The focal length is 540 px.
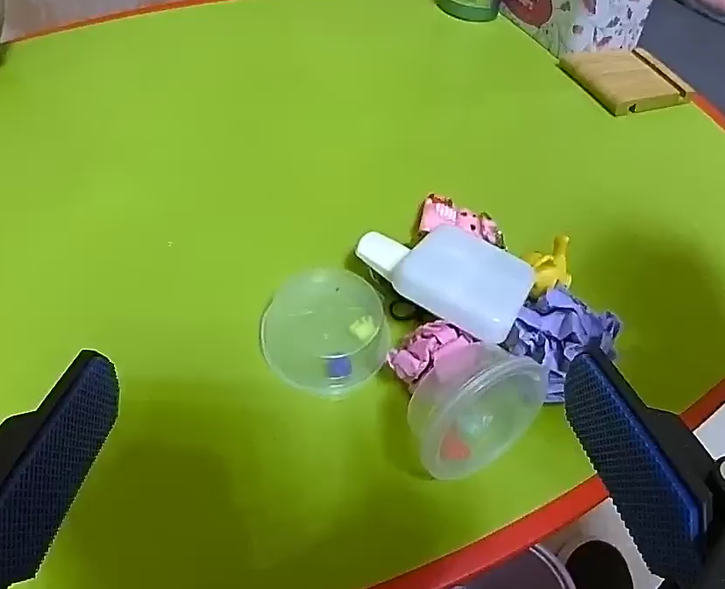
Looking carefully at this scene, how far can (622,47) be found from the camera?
453mm

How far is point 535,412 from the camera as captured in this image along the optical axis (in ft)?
0.725

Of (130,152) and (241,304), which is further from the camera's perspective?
(130,152)

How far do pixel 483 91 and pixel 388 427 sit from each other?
0.944 feet

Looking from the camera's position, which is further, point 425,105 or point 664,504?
point 425,105

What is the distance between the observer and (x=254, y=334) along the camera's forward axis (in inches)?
9.99

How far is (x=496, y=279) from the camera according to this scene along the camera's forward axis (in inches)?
9.42

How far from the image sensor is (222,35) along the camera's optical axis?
417 millimetres

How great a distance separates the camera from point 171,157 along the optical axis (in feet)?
1.046

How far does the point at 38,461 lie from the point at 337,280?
7.84 inches

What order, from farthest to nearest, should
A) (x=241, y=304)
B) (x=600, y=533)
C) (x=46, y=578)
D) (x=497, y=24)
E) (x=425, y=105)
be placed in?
(x=600, y=533)
(x=497, y=24)
(x=425, y=105)
(x=241, y=304)
(x=46, y=578)

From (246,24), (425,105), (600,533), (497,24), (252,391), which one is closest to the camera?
(252,391)

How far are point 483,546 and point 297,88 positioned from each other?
1.065 feet

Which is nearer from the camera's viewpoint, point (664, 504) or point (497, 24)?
point (664, 504)

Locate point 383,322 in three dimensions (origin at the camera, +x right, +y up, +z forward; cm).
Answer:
(1.0, -1.3, 25.2)

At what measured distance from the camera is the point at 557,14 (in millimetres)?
430

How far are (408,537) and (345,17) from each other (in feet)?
1.437

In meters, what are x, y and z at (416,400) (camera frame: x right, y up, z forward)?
(0.021, -0.042, 0.211)

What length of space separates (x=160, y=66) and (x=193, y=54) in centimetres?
3.1

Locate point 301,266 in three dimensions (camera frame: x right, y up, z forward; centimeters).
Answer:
(-3.2, 1.4, 27.9)

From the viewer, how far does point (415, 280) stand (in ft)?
0.756

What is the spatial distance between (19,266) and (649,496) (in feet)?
0.985

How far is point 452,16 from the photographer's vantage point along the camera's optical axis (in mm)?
482
